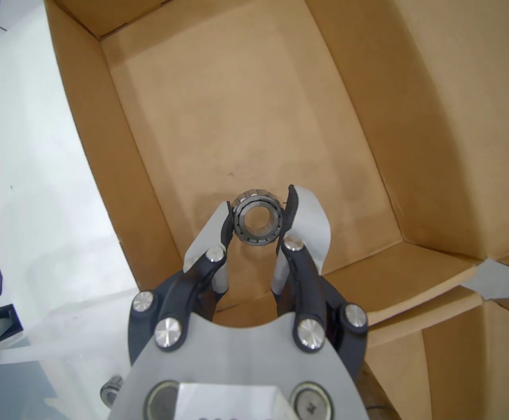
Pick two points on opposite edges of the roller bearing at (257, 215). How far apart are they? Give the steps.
Physical span ≈ 3.7 cm
Edges: (256, 189), (260, 246)
Span in the image = √((260 − 256)² + (246 − 189)²) = 57 px
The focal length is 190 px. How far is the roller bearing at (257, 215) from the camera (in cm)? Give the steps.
Distance = focal length × physical span ÷ span in the image = 190 × 3.7 ÷ 57 = 12.3 cm
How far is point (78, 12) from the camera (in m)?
0.146
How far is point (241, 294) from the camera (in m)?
0.181
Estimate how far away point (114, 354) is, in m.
0.198
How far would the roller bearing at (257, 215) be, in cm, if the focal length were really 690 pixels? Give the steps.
Distance = focal length × physical span ÷ span in the image = 690 × 3.7 ÷ 57 = 44.8 cm
